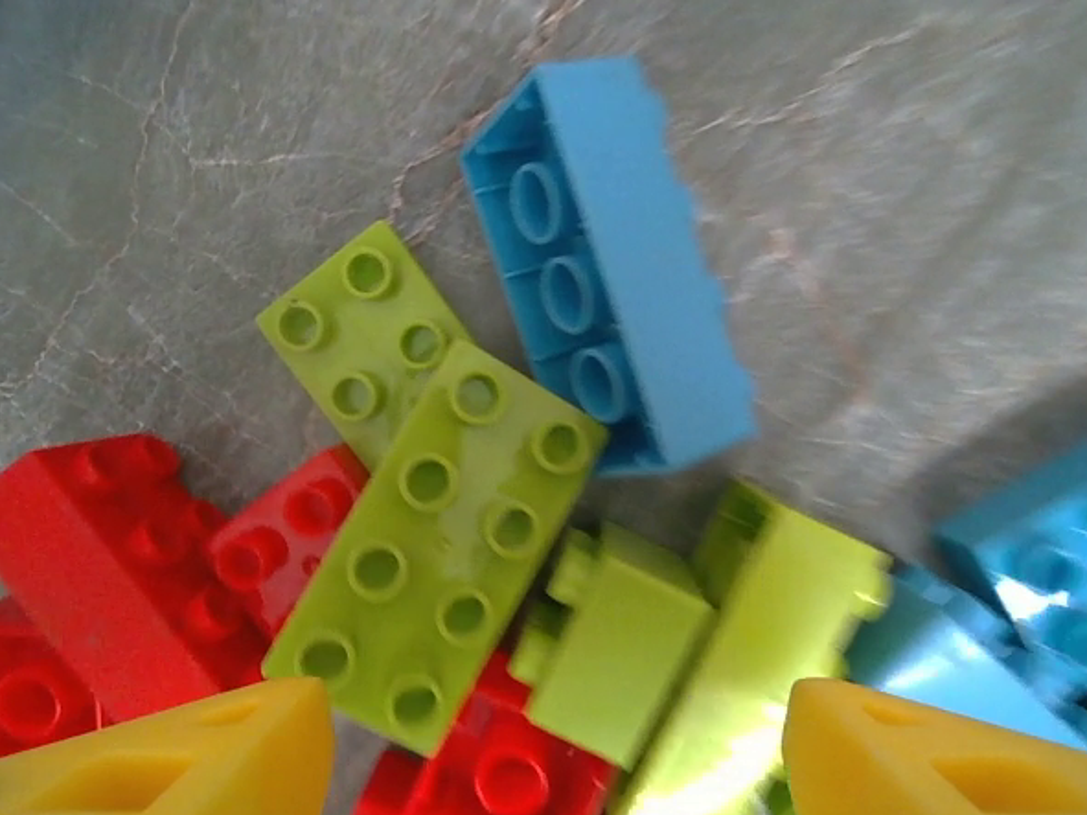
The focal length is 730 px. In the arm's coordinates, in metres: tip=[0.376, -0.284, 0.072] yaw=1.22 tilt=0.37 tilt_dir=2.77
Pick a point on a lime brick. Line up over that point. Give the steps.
Lime brick: pixel (756, 642)
Spot straight below the gripper: (556, 639)
Error right in the image ~ 0.033 m
Error up in the image ~ -0.001 m
Image right, in the arm's axes = (cos(yaw), sin(yaw)) = (cos(1.22), sin(1.22)) = (0.344, 0.939)
Image up, in the arm's axes = (-sin(yaw), cos(yaw)) = (-0.939, 0.344)
Move = error right * image right + error up * image up = 0.033 * (0.344, 0.939) + (-0.001) * (-0.939, 0.344) = (0.012, 0.031) m
New position = tip + move = (0.376, -0.284) + (0.012, 0.031) = (0.388, -0.253) m
Length of the move = sqrt(0.012**2 + 0.031**2) = 0.033 m
Lined up before the move (within 0.02 m)? 0.033 >= 0.02, so no
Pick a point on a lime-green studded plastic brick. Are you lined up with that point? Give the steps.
Lime-green studded plastic brick: pixel (438, 550)
Spot straight below the gripper: (556, 639)
Error right in the image ~ -0.018 m
Error up in the image ~ 0.016 m
Image right, in the arm's axes = (cos(yaw), sin(yaw)) = (cos(1.22), sin(1.22)) = (0.344, 0.939)
Image up, in the arm's axes = (-sin(yaw), cos(yaw)) = (-0.939, 0.344)
Move = error right * image right + error up * image up = -0.018 * (0.344, 0.939) + 0.016 * (-0.939, 0.344) = (-0.021, -0.011) m
New position = tip + move = (0.376, -0.284) + (-0.021, -0.011) = (0.355, -0.295) m
Length of the move = sqrt((-0.021)**2 + (-0.011)**2) = 0.024 m
Lined up (within 0.02 m)? 0.024 >= 0.02, so no
